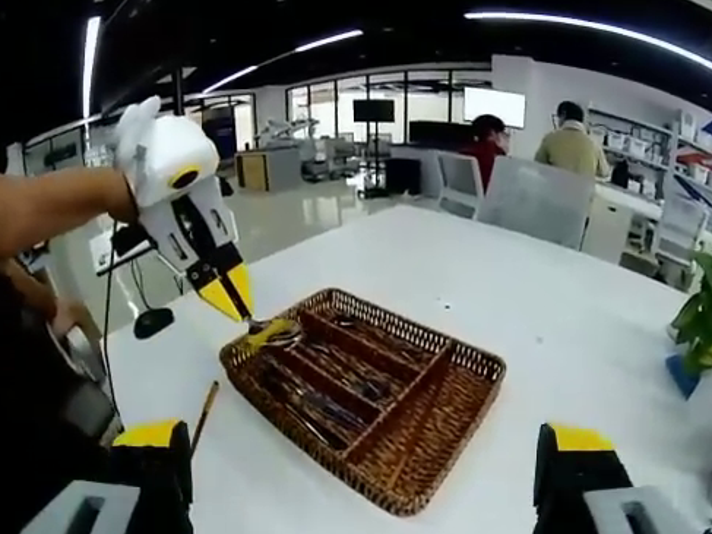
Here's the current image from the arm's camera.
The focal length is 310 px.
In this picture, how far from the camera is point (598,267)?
809 millimeters
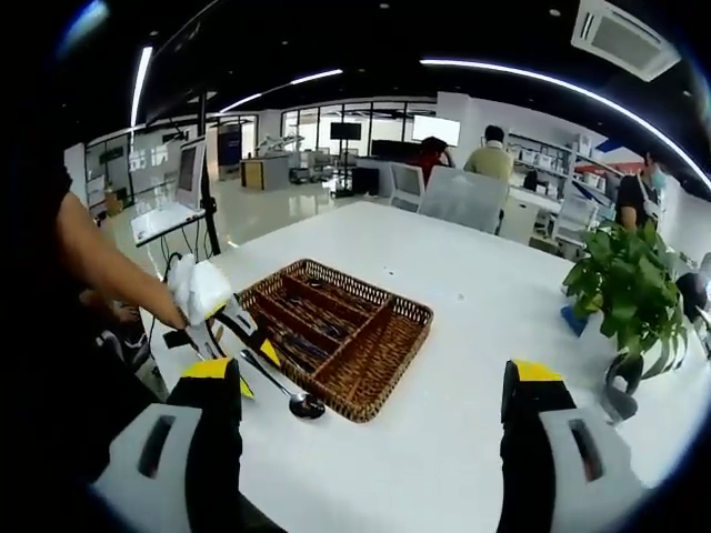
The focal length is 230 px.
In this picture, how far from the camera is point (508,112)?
3709 millimeters
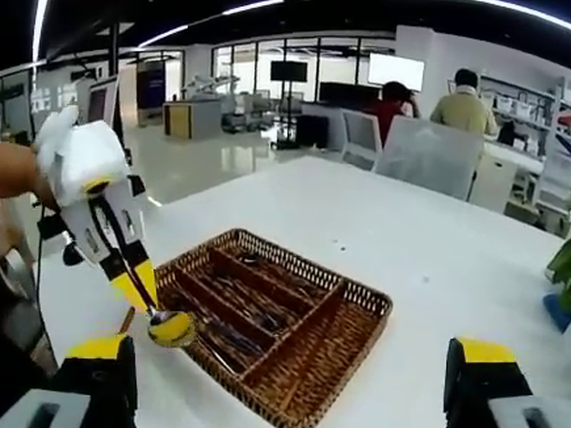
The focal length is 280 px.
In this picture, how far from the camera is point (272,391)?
302 millimeters
